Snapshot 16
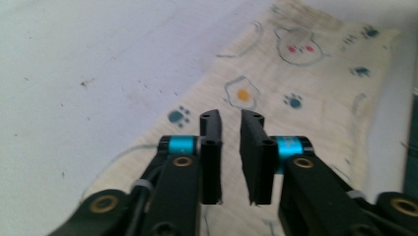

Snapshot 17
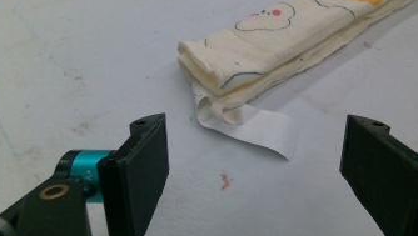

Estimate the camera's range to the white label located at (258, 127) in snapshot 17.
about 184 mm
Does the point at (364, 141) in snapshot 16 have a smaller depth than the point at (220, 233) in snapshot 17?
no
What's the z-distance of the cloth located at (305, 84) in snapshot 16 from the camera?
about 201 mm
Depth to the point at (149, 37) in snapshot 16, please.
about 243 mm
